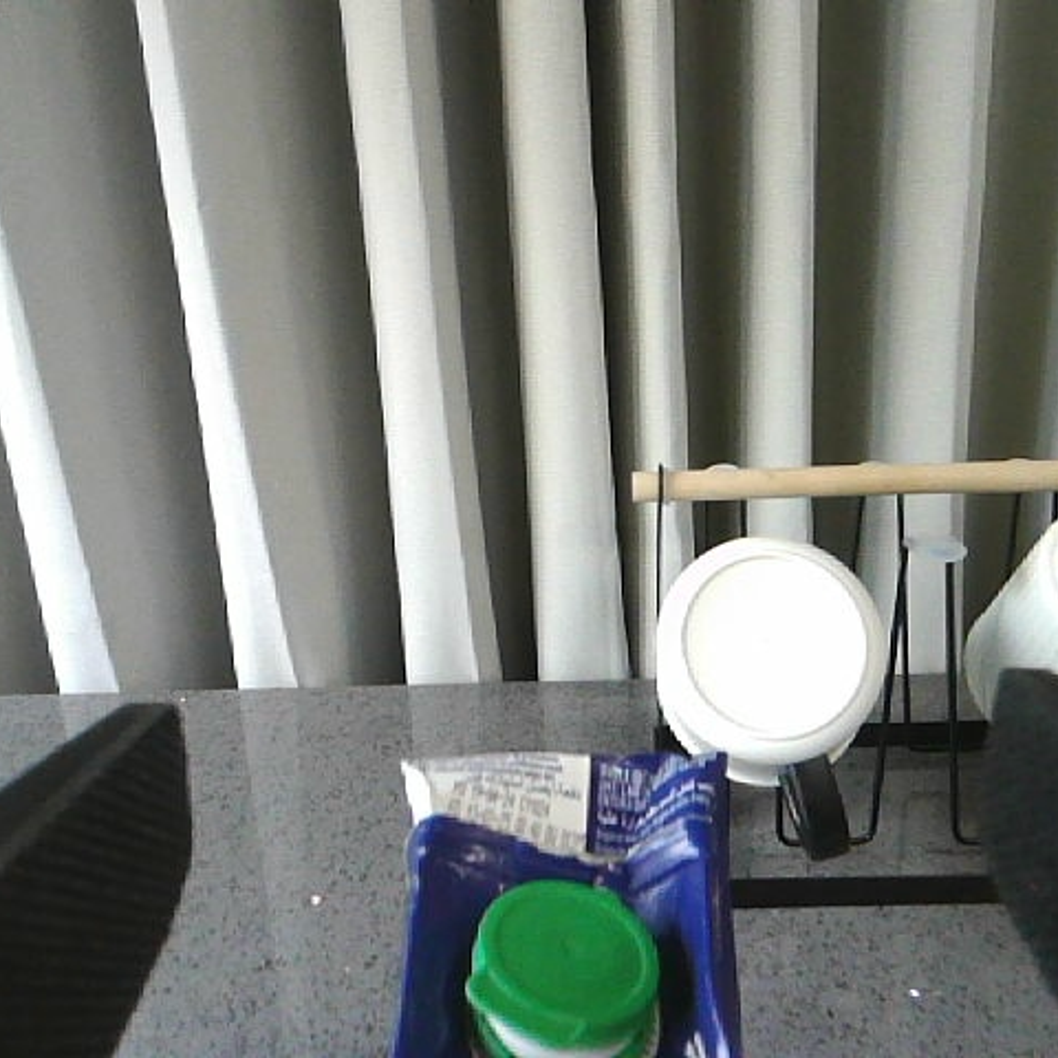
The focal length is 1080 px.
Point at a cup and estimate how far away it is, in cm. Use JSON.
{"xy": [770, 640], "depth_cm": 40.4}
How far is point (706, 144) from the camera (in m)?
0.587
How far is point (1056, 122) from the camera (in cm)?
58.2
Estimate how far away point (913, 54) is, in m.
0.547
